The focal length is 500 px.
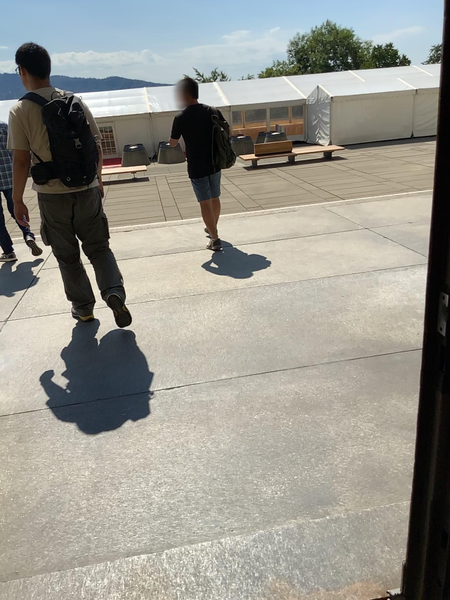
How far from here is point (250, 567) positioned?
1578 millimetres

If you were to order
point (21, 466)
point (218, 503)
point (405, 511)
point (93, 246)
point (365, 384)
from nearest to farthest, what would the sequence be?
point (405, 511) < point (218, 503) < point (21, 466) < point (365, 384) < point (93, 246)

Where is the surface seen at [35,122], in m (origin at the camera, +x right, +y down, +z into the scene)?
(-1.15, -1.04, 3.02)

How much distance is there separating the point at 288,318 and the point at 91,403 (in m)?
1.46

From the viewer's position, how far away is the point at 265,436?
221cm

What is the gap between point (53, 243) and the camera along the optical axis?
3.36 m

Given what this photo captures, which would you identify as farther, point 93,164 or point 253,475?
point 93,164

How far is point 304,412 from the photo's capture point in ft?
7.72

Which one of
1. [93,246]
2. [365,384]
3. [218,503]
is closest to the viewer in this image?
[218,503]

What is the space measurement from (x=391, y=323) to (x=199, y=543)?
197 centimetres

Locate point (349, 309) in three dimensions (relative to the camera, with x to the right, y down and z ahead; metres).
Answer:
(0.87, 0.11, 3.44)

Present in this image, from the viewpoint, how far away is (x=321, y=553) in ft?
5.25

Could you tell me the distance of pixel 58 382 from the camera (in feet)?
9.39

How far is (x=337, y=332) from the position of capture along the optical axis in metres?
3.11

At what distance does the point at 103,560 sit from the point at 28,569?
0.24 metres

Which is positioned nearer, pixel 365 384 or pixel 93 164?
pixel 365 384

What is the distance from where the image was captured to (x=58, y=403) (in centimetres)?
262

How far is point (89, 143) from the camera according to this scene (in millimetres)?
3002

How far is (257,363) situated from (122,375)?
2.56 ft

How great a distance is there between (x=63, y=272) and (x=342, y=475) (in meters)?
2.37

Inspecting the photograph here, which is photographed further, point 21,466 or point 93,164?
point 93,164

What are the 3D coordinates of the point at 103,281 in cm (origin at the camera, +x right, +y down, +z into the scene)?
(-82, -8, 339)

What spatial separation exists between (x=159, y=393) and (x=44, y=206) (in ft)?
4.94
